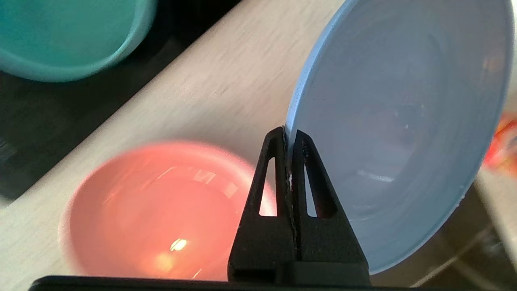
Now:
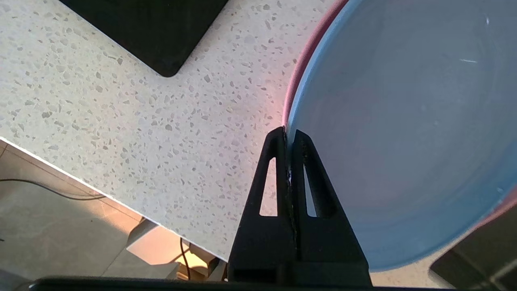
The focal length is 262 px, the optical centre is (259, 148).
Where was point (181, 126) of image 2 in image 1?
[23, 235]
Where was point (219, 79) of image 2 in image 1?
[56, 209]
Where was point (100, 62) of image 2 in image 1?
out of view
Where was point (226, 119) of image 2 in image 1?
[60, 233]
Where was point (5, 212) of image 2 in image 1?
out of view
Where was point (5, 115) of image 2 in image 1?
out of view
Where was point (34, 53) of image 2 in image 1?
out of view
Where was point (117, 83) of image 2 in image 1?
out of view
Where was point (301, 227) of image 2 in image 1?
on the gripper
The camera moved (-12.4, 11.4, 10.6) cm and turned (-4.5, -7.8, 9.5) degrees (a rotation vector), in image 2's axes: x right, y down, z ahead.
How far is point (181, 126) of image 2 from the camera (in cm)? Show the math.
Same point in image 1: (23, 235)
Lens distortion: small
Corrected for the turn = (23, 235) rotated by (4.5, 7.8, -9.5) degrees = (99, 236)
Disparity in y = 236 - 126 = 110 px
Pixels from centre = 236 - 148 = 88 px
Depth = (focal length * move down - pixels from centre * move ahead) / disparity = (262 * 11.4 - 88 * 10.6) / 110 = (2986.8 - 932.8) / 110 = 2054 / 110 = 18.7 cm
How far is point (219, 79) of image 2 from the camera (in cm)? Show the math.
Same point in image 1: (56, 209)
Lens distortion: small
Corrected for the turn = (56, 209) rotated by (4.5, 7.8, -9.5) degrees = (120, 210)
Disparity in y = 210 - 79 = 131 px
Pixels from centre = 210 - 148 = 62 px
Depth = (focal length * move down - pixels from centre * move ahead) / disparity = (262 * 11.4 - 62 * 10.6) / 131 = (2986.8 - 657.2) / 131 = 2329.6 / 131 = 17.8 cm
